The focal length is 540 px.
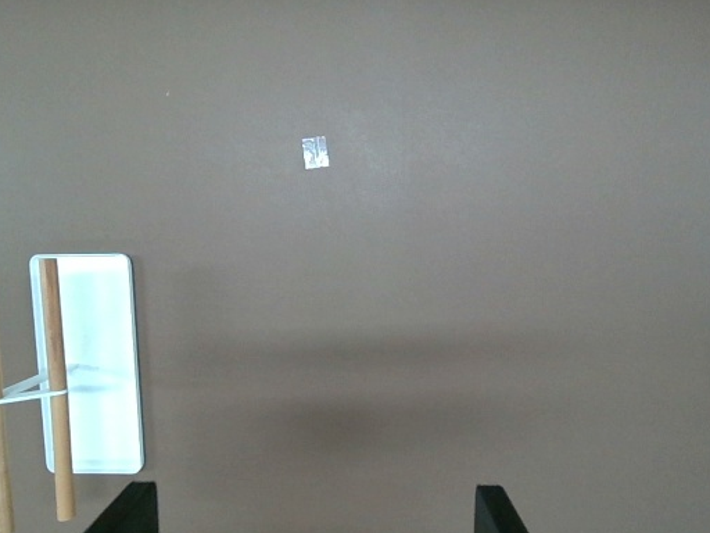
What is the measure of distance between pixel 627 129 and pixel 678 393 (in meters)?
0.280

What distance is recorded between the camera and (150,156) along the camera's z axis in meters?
0.562

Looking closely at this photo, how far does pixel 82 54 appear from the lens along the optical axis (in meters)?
0.557

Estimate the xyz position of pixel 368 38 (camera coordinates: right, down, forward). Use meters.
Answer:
(0.013, -0.227, 0.546)

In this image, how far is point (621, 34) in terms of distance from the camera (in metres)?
0.537

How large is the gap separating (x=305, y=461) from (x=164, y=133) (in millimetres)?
379

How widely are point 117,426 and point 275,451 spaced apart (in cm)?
17.5

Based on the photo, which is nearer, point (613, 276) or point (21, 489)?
point (613, 276)

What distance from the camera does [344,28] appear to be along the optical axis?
1.791 ft

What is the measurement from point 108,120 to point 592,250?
0.518 metres

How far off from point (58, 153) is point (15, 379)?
25.4cm

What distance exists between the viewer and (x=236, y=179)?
0.560 metres

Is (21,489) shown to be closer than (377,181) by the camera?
No

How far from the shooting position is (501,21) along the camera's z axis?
540 millimetres

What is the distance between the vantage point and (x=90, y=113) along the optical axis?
22.10 inches

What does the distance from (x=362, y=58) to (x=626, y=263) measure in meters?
0.339

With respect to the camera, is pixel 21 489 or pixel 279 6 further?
pixel 21 489

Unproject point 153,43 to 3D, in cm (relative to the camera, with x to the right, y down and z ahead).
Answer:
(-20.6, -22.6, 55.4)

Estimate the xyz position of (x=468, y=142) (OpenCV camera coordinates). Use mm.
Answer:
(114, -125, 549)

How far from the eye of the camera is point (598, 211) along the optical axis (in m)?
0.549

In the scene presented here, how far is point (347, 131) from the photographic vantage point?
0.553 m
